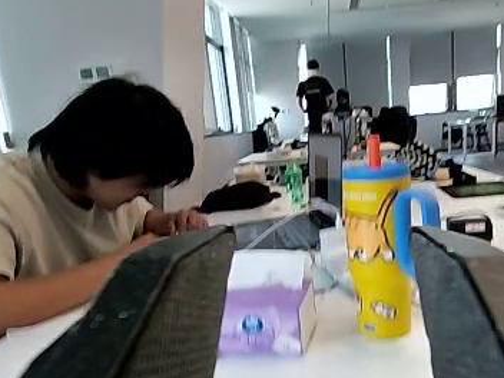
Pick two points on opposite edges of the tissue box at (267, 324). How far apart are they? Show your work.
Real span ≈ 7.8 cm
Opposite edges: (267, 287), (267, 354)
Apparent span = 354 − 287 = 67 px
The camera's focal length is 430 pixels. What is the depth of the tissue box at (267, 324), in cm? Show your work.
Distance from the camera = focal length × real span ÷ apparent span = 430 × 7.8 ÷ 67 = 50.1 cm
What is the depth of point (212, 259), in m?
0.084
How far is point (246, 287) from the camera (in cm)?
54.1
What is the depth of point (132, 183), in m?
0.844
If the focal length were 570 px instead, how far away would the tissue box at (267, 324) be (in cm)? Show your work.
Distance from the camera = focal length × real span ÷ apparent span = 570 × 7.8 ÷ 67 = 66.4 cm
